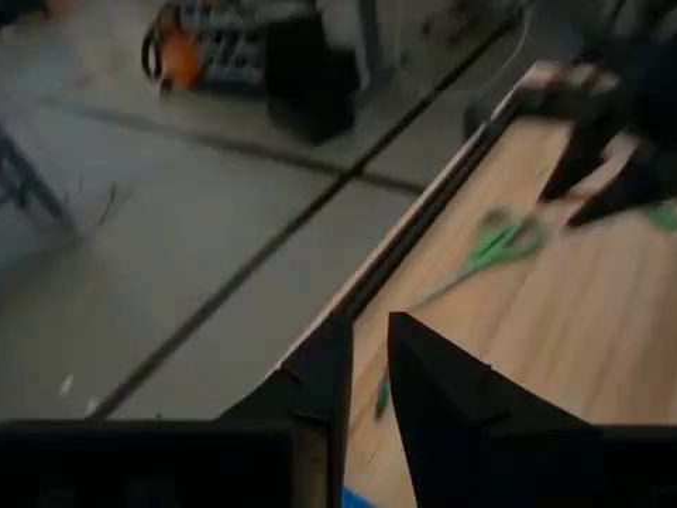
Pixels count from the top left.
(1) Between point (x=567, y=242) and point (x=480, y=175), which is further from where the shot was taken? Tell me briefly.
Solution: It's point (x=480, y=175).
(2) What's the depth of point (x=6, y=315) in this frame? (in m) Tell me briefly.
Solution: 1.97 m.
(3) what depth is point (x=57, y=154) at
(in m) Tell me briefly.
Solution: The camera is 3.08 m from point (x=57, y=154).
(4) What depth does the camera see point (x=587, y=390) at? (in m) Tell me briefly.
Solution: It's 0.38 m away.
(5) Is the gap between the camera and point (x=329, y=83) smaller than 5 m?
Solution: yes
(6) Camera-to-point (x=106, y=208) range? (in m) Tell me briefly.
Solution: About 2.47 m from the camera.
